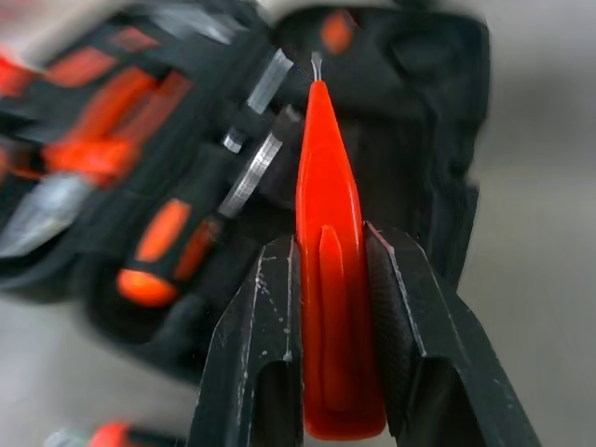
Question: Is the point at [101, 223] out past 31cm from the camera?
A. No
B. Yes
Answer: A.

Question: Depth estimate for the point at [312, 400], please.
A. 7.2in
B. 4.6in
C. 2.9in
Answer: C.

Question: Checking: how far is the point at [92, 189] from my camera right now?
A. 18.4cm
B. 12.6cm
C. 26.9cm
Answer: A.

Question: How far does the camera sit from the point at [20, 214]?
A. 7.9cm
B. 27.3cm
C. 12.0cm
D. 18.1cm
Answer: D.

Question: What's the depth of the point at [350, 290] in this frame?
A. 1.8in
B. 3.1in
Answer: B.

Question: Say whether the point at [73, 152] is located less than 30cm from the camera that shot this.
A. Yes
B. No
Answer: A.

